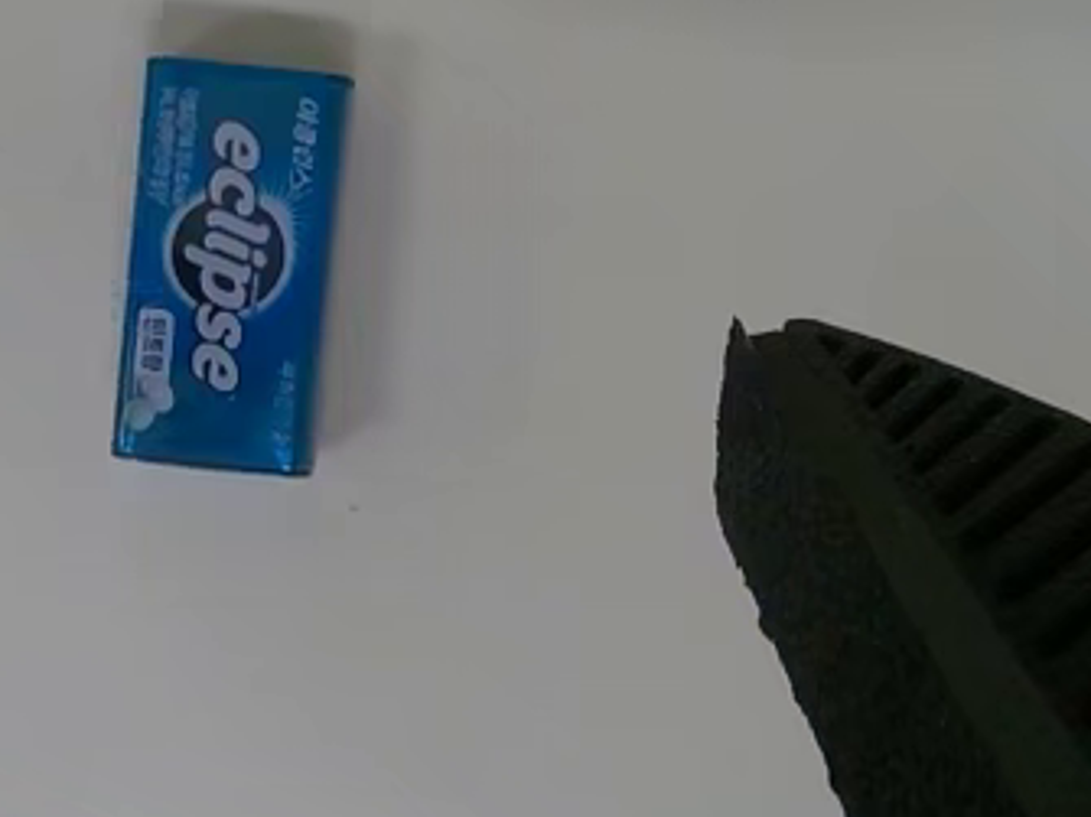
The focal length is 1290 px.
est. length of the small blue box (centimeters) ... 8
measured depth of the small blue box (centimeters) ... 24
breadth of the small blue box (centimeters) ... 4
